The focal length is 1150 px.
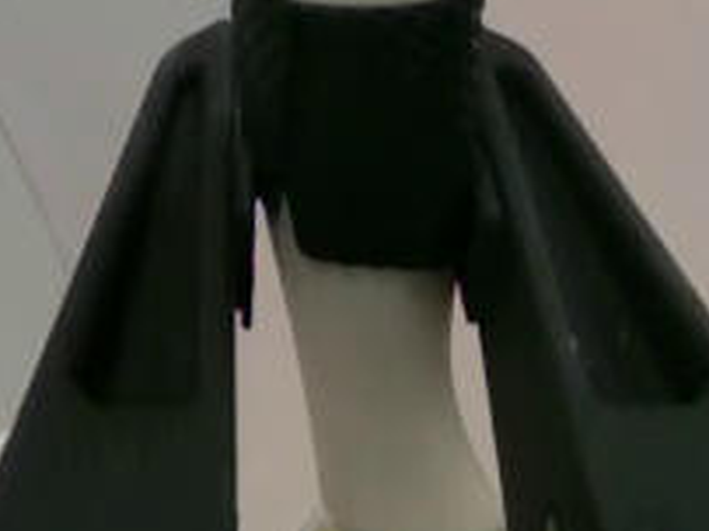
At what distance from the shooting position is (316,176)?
10.2 cm

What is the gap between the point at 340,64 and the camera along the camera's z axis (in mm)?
98

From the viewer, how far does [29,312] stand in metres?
0.660

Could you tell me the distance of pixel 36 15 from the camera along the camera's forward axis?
0.608 meters
